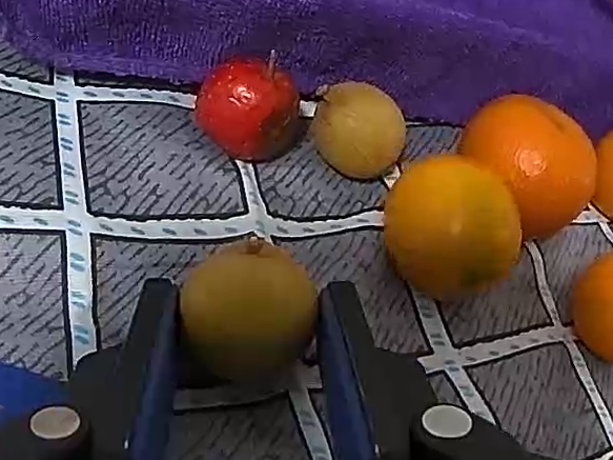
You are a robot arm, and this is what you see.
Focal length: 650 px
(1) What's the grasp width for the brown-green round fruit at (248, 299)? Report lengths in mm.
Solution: about 24 millimetres
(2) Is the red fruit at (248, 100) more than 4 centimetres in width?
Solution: nope
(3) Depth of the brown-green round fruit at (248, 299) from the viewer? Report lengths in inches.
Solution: about 4.2 inches
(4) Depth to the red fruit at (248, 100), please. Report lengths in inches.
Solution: about 5.8 inches
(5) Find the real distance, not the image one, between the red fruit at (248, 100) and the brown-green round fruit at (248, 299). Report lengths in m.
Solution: about 0.054 metres
